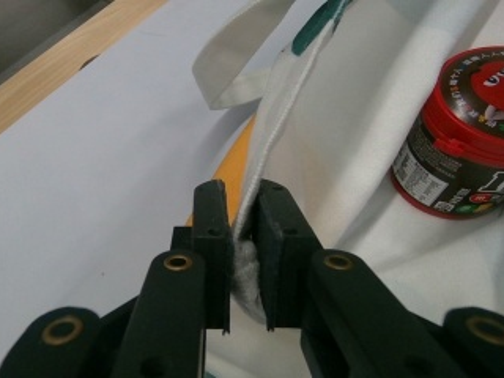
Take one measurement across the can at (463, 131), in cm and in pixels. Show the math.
Real size ≈ 9.0 cm
Opposite edges: (463, 52), (463, 218)
Size in the image = 218 − 52 = 166 px
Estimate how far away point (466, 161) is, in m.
0.161
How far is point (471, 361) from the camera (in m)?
0.053
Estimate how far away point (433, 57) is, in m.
0.164
